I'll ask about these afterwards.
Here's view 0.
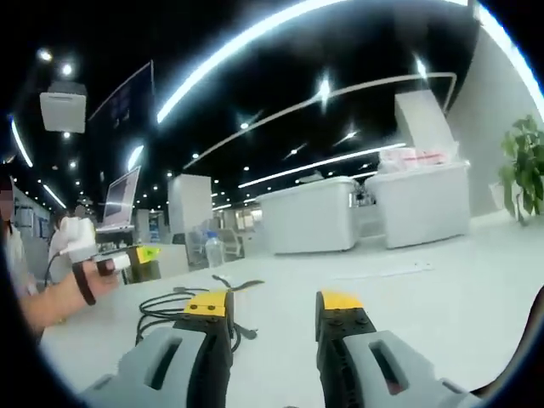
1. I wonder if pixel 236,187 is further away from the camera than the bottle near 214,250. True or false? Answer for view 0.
True.
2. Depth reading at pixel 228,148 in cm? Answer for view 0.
About 424cm.
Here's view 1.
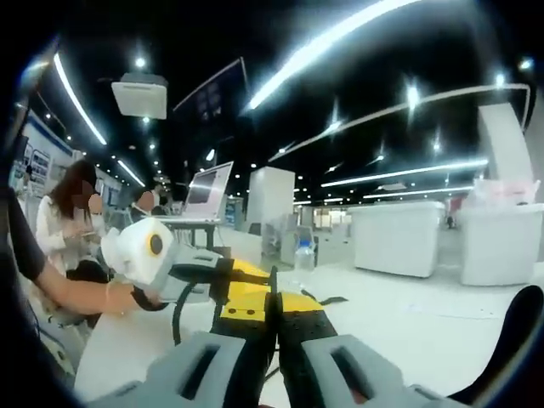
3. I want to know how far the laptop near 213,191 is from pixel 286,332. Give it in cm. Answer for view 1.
About 73cm.
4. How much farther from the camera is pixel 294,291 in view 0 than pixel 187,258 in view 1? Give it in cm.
14cm.
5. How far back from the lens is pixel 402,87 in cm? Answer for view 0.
About 203cm.
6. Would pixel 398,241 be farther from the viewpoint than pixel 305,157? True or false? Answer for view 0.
False.
